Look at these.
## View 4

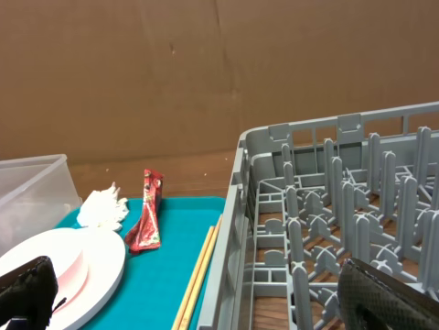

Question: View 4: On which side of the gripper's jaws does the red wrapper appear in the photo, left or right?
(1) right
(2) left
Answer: 2

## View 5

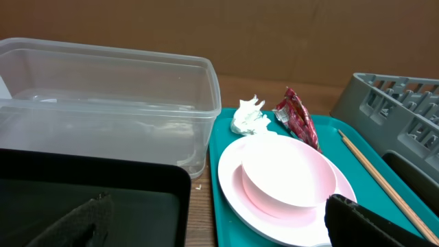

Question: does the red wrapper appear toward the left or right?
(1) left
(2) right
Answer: 2

